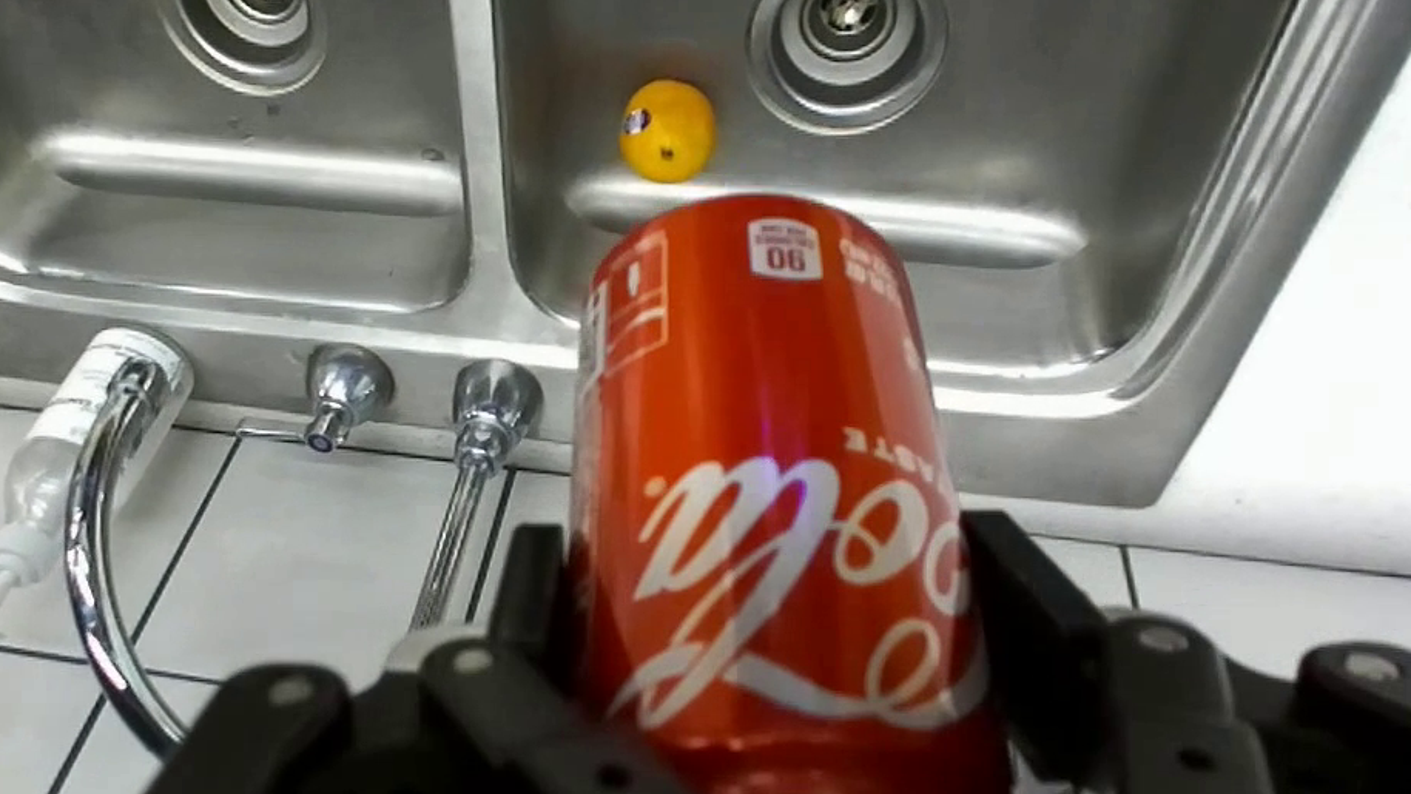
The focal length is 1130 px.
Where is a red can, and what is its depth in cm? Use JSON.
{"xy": [782, 651], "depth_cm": 12.8}
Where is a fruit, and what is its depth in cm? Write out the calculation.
Position in the image: (666, 124)
Edge pixels: (656, 181), (681, 82)
Size in the image = √((681 − 656)² + (181 − 82)²) = 102 px
Actual size ≈ 6.1 cm
Depth = focal length × actual size ÷ size in the image = 1130 × 6.1 ÷ 102 = 67.6 cm
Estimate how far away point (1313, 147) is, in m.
0.522
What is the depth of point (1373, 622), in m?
0.690
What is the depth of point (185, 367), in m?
0.768
